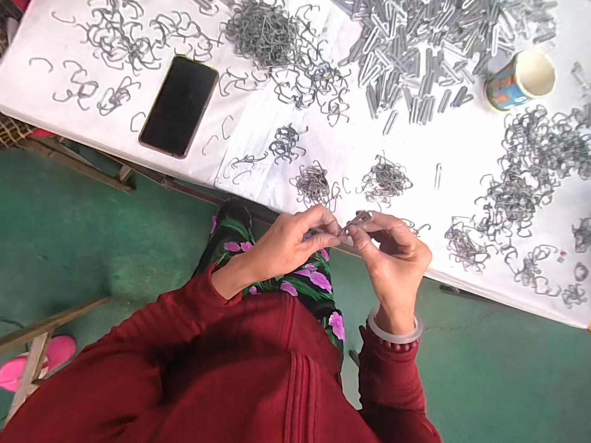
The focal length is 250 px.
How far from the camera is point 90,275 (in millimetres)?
1153

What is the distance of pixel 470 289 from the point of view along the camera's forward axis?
0.56 m

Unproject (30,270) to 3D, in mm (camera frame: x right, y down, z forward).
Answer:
(-1157, 212, 1103)

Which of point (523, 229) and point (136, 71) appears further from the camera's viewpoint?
point (523, 229)

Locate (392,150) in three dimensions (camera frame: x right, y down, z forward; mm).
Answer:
(188, -137, 491)

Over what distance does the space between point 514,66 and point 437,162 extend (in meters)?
0.22

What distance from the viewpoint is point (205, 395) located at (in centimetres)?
21.7

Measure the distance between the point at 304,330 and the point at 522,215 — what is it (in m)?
0.53

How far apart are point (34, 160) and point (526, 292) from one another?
5.875 ft

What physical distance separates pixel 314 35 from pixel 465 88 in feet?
1.09

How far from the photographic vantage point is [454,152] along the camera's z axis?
0.52 metres

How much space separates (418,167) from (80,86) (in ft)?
2.01

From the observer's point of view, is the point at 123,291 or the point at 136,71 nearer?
the point at 136,71

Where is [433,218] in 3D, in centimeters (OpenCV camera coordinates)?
(27.7, -0.5, 50.9)

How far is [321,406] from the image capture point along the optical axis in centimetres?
23.6

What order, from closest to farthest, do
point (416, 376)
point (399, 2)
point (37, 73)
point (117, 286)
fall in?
point (416, 376) → point (37, 73) → point (399, 2) → point (117, 286)

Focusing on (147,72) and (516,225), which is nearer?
(147,72)

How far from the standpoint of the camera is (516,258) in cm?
53.8

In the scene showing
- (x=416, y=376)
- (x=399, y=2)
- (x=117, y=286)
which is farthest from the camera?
(x=117, y=286)

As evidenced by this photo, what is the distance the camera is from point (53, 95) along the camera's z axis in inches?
16.00

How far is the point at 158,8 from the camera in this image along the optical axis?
44.3 cm

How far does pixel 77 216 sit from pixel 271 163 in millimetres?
1111

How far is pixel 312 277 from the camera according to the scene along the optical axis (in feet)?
2.21
